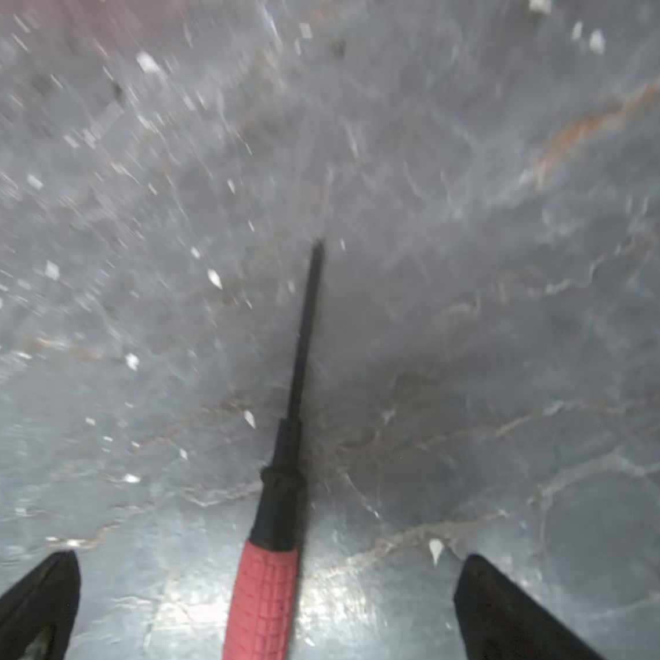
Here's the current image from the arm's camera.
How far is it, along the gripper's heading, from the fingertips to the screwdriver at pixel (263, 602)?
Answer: 2.1 cm.
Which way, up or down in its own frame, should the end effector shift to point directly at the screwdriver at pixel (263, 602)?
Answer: Down.
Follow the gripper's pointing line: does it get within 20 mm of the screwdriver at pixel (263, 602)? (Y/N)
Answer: N.
